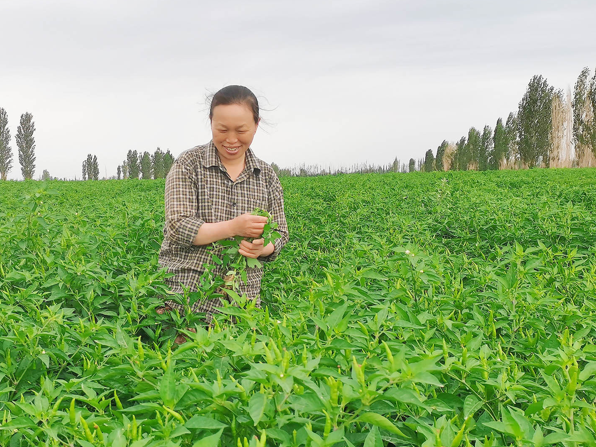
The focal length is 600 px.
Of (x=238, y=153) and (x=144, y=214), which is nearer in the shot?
(x=238, y=153)

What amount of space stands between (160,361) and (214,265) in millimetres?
1518

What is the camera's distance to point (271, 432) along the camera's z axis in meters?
1.38

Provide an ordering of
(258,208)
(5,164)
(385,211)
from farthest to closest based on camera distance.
(5,164) > (385,211) > (258,208)

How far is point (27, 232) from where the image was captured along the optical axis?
421 centimetres

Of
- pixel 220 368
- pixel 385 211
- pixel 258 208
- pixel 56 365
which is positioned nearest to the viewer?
pixel 220 368

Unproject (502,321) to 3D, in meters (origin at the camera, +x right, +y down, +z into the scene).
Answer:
(0.90, 0.44, 2.79)

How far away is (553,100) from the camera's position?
55.8 meters

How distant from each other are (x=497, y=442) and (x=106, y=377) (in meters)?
1.23

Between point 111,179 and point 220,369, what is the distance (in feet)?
100

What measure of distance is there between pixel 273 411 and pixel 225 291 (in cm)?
131

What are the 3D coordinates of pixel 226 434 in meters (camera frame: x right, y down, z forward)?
(-0.19, 0.55, 1.54)

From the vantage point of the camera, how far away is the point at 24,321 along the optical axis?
2356mm

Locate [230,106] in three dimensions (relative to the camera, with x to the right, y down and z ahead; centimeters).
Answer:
(-40, -67, 354)

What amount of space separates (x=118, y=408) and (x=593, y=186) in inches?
558

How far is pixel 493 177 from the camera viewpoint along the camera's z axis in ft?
66.0

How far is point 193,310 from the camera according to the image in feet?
10.8

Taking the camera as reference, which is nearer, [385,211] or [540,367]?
[540,367]

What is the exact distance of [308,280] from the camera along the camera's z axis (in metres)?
3.89

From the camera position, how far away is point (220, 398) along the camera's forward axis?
4.93 ft

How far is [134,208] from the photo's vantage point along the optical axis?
6380 mm

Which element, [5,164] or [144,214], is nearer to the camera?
[144,214]

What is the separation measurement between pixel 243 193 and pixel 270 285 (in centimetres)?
107
